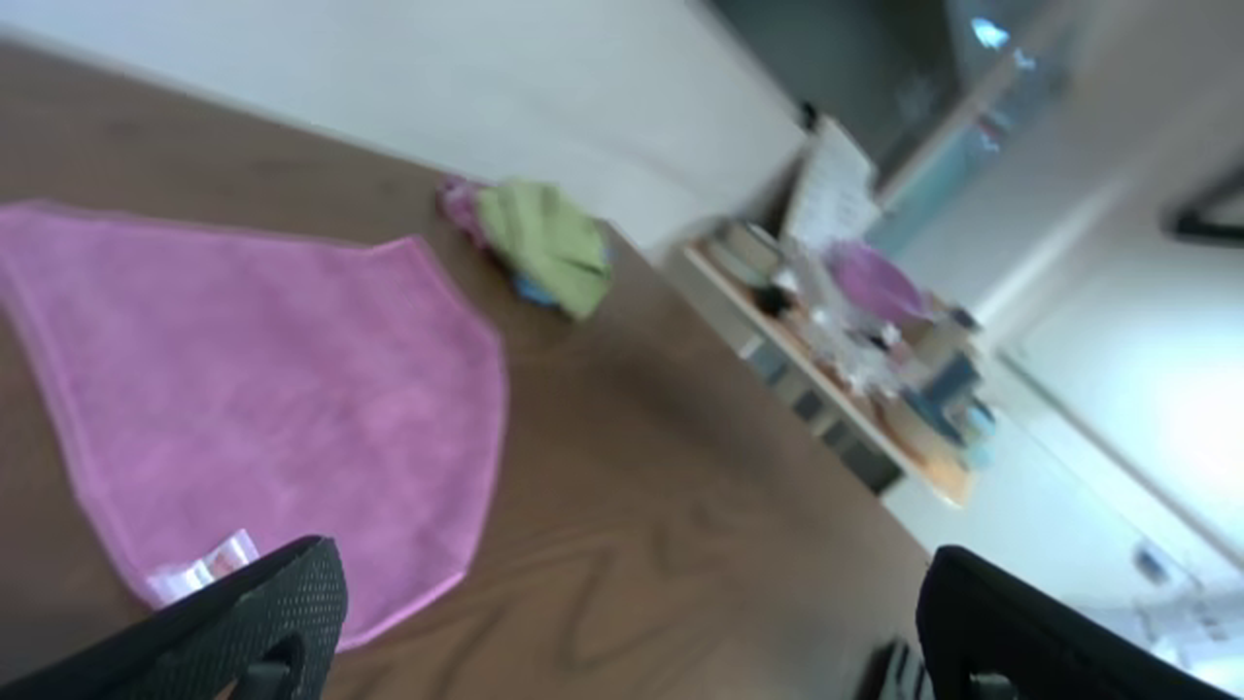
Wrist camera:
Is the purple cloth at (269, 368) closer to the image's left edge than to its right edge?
yes

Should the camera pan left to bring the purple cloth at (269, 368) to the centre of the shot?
yes

